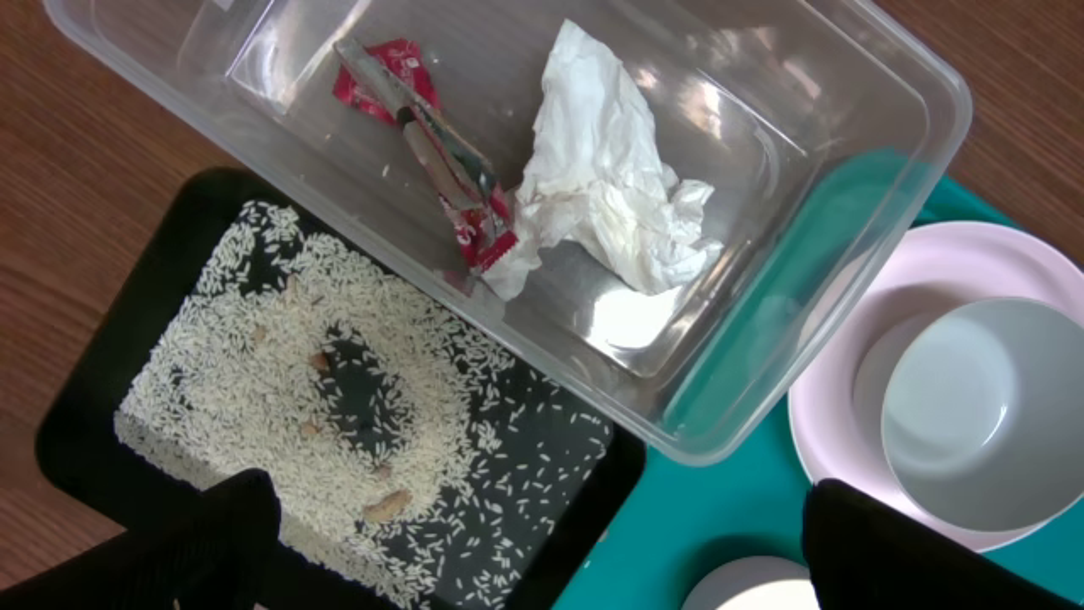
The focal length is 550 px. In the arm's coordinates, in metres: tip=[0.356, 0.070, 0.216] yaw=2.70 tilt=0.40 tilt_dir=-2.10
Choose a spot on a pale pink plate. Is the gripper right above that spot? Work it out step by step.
Pale pink plate: at (961, 263)
Going straight down, the gripper lands at: (529, 375)
Gap right in the picture ≈ 0.244 m
Gap up in the picture ≈ 0.049 m
Picture right, in the arm's axes = (cos(yaw), sin(yaw)) = (cos(2.70), sin(2.70)) = (-0.904, 0.427)
Picture up, in the arm's axes = (-sin(yaw), cos(yaw)) = (-0.427, -0.904)
Move = gap right * picture right + gap up * picture up = 0.244 * (-0.904, 0.427) + 0.049 * (-0.427, -0.904) = (-0.241, 0.060) m
New position = tip + move = (0.356, 0.070) + (-0.241, 0.060) = (0.115, 0.130) m
Length of the move = sqrt((-0.241)^2 + 0.060^2) = 0.248 m
Lined up (within 0.02 m)? 0.248 >= 0.02, so no
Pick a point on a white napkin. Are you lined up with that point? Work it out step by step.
White napkin: at (600, 195)
Going straight down, the gripper lands at: (529, 375)
Gap right in the picture ≈ 0.033 m
Gap up in the picture ≈ 0.078 m
Picture right, in the arm's axes = (cos(yaw), sin(yaw)) = (cos(2.70), sin(2.70)) = (-0.904, 0.427)
Picture up, in the arm's axes = (-sin(yaw), cos(yaw)) = (-0.427, -0.904)
Move = gap right * picture right + gap up * picture up = 0.033 * (-0.904, 0.427) + 0.078 * (-0.427, -0.904) = (-0.063, -0.056) m
New position = tip + move = (0.356, 0.070) + (-0.063, -0.056) = (0.293, 0.014) m
Length of the move = sqrt((-0.063)^2 + (-0.056)^2) = 0.084 m
Lined up (within 0.02 m)? 0.084 >= 0.02, so no
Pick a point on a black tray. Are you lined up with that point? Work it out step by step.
Black tray: at (92, 466)
Going straight down, the gripper lands at: (529, 375)
Gap right in the picture ≈ -0.248 m
Gap up in the picture ≈ -0.074 m
Picture right, in the arm's axes = (cos(yaw), sin(yaw)) = (cos(2.70), sin(2.70)) = (-0.904, 0.427)
Picture up, in the arm's axes = (-sin(yaw), cos(yaw)) = (-0.427, -0.904)
Move = gap right * picture right + gap up * picture up = -0.248 * (-0.904, 0.427) + (-0.074) * (-0.427, -0.904) = (0.256, -0.039) m
New position = tip + move = (0.356, 0.070) + (0.256, -0.039) = (0.612, 0.031) m
Length of the move = sqrt(0.256^2 + (-0.039)^2) = 0.259 m
Lined up (within 0.02 m)? 0.259 >= 0.02, so no
